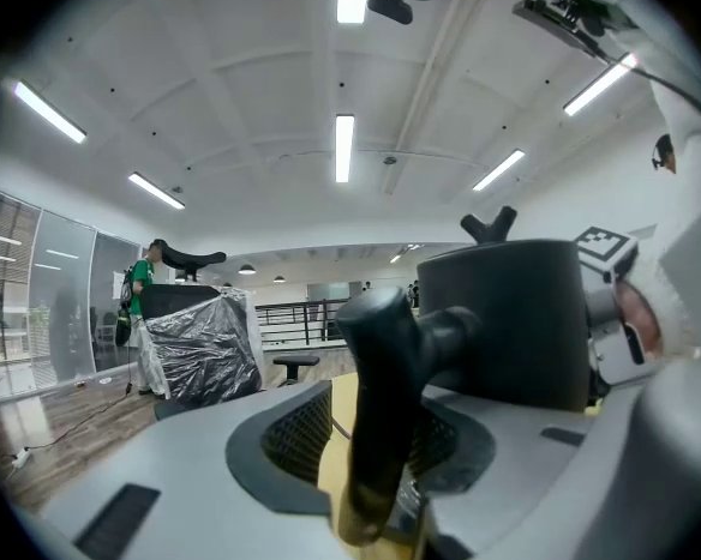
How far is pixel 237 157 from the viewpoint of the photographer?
277.7 cm

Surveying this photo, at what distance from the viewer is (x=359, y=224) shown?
12.694ft

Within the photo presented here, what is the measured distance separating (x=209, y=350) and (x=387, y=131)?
3516 millimetres

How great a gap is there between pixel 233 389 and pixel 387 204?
4205 mm

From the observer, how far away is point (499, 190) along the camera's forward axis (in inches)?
134.53

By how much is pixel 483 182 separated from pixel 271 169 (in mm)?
4008

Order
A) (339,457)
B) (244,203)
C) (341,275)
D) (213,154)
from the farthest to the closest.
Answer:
(341,275)
(244,203)
(213,154)
(339,457)

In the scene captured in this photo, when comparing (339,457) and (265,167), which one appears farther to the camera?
(265,167)

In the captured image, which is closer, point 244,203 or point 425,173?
point 425,173

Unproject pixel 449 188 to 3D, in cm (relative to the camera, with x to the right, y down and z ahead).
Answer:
(230.5, -218.4, 370.4)

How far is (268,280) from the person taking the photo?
18.272ft

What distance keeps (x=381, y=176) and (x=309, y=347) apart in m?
3.832

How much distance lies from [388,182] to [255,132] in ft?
8.930

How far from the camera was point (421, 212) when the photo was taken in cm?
398.3

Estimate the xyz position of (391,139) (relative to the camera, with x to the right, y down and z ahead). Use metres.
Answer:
(0.683, -2.425, 2.644)

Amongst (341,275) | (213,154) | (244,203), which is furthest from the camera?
(341,275)

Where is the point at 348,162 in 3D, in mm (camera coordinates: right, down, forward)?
(-37, -1671, 2333)

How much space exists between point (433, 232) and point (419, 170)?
1.415 m

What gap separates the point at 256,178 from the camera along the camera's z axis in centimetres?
331.3

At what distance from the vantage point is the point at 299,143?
2734 millimetres

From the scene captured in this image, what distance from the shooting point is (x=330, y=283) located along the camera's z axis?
569.5 cm

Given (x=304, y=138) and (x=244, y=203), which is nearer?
(x=304, y=138)

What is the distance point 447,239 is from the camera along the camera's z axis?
393.9cm
